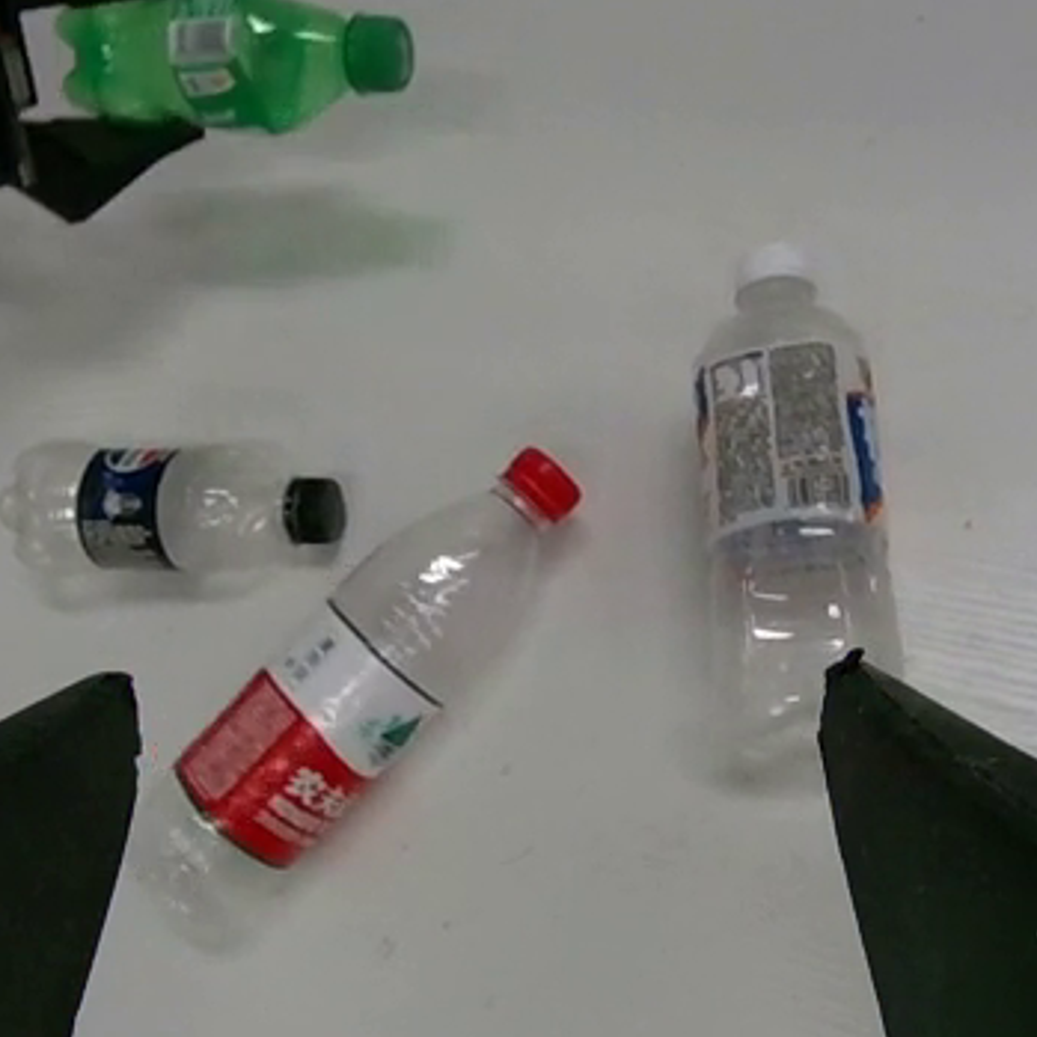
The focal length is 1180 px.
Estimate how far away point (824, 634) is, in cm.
39.1
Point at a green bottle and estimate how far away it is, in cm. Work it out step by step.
Position in the image: (221, 54)
Endpoints: (67, 44), (411, 71)
Size in pixels = sqrt((411 - 67)^2 + (71 - 44)^2) = 345 px
Real size: about 15.3 cm
Depth = focal length * real size / size in pixels = 1180 * 15.3 / 345 = 52.3 cm
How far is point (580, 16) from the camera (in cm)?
60.4
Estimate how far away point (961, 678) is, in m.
0.43
